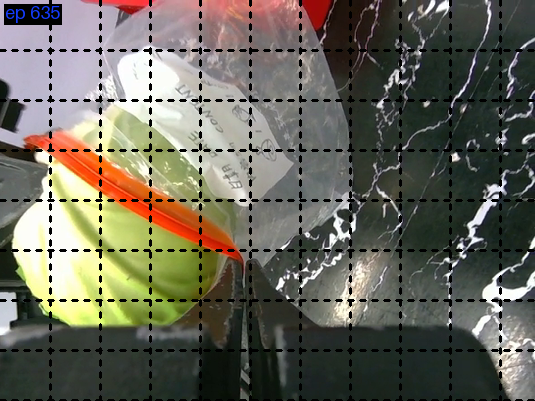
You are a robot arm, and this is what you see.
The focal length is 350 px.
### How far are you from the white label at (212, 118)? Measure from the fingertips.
Around 6.2cm to the white label at (212, 118).

